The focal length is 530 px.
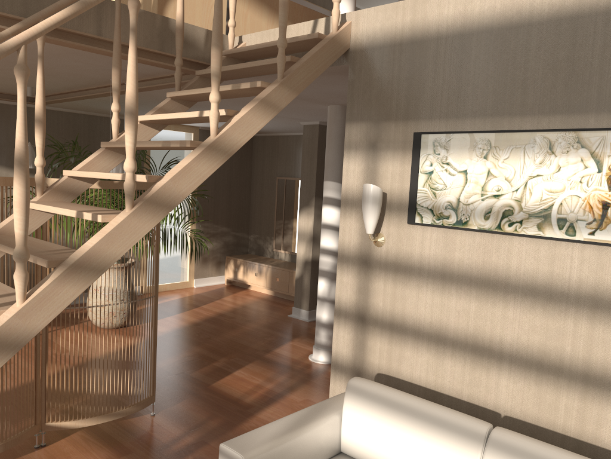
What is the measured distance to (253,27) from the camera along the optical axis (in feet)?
17.1

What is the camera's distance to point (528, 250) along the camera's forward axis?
2449mm

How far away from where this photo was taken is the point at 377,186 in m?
2.86

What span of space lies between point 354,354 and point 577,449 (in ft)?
4.09

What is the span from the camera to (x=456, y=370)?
8.91 ft

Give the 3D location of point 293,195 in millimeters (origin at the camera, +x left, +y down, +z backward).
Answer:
(177, -512, -8029)

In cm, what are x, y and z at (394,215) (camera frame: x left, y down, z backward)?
(-49, -8, -293)

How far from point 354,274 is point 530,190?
1.12 metres

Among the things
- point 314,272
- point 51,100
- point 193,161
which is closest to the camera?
point 193,161

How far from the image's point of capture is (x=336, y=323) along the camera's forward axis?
10.6 feet

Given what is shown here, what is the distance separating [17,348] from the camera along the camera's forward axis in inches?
74.8

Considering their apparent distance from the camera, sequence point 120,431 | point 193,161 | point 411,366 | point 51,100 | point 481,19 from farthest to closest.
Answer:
1. point 51,100
2. point 120,431
3. point 411,366
4. point 481,19
5. point 193,161

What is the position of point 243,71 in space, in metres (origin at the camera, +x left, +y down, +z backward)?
(0.38, -0.96, -3.21)

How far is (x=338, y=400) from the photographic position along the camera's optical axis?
2765 millimetres

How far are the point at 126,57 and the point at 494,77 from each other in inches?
85.1

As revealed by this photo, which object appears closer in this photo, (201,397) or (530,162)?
(530,162)

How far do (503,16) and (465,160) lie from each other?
688 millimetres

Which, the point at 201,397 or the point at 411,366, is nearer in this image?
the point at 411,366

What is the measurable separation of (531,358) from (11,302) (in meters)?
2.25

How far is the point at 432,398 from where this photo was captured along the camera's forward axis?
111 inches

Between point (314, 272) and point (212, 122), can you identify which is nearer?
point (212, 122)

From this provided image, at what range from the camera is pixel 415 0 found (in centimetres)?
280

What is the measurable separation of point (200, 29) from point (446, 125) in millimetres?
1869
